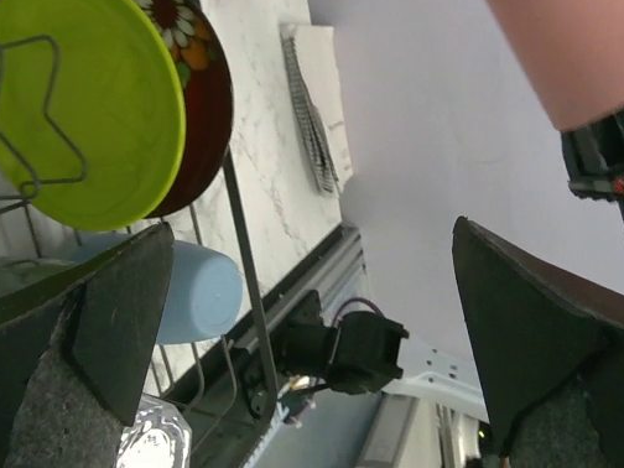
From the camera's view, which way, right or left, would the gripper need to slide to meet the light blue cup? Return JSON. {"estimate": "left"}
Is there more horizontal room between the light blue cup and the right edge of the photo than between it and the left edge? Return JSON. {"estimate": "yes"}
